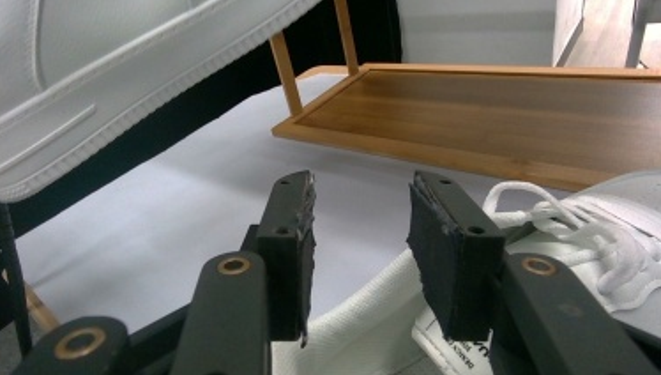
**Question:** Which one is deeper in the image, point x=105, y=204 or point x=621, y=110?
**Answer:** Point x=105, y=204.

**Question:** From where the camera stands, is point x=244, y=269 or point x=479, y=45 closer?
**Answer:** Point x=244, y=269.

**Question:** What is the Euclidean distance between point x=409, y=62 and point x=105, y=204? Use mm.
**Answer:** 1864 mm.

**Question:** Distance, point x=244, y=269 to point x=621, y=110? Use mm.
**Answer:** 426 mm.

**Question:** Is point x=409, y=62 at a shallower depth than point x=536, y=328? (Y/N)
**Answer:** N.

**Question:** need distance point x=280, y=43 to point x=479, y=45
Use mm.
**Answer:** 1636 mm.

